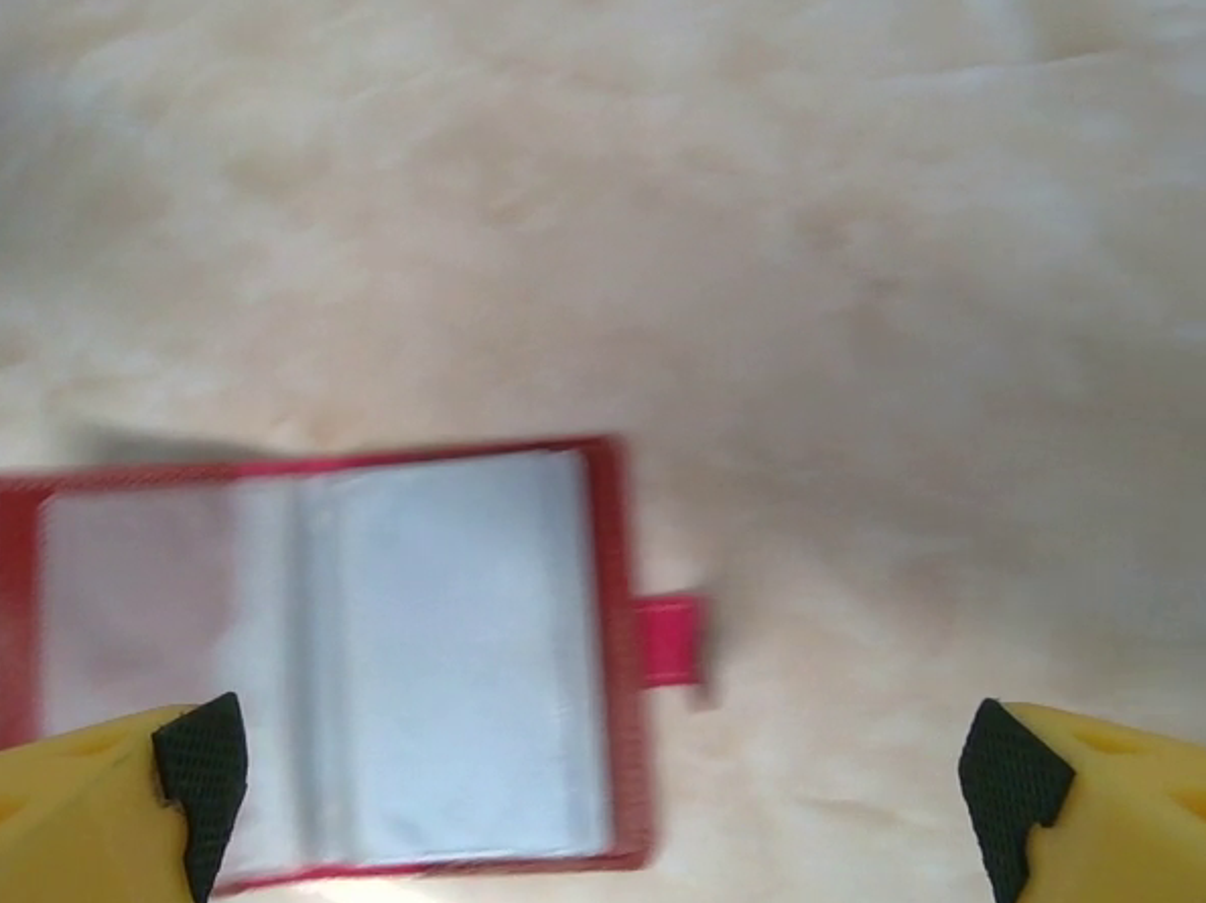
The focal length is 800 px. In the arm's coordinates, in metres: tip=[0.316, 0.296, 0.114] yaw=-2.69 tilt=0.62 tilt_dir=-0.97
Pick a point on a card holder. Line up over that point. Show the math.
Card holder: pixel (323, 658)
Where the gripper would land: (641, 656)
Gap right in the picture ~ -0.078 m
Gap up in the picture ~ 0.000 m
Picture right, in the arm's axes = (cos(yaw), sin(yaw)) = (cos(-2.69), sin(-2.69)) = (-0.900, -0.436)
Picture up, in the arm's axes = (-sin(yaw), cos(yaw)) = (0.436, -0.900)
Move = gap right * picture right + gap up * picture up = -0.078 * (-0.900, -0.436) + 0.000 * (0.436, -0.900) = (0.070, 0.034) m
Target = tip + move = (0.316, 0.296) + (0.070, 0.034) = (0.386, 0.330) m
Distance to move = sqrt(0.070**2 + 0.034**2) = 0.078 m
Lined up to begin with (within 0.02 m)? 0.078 >= 0.02, so no
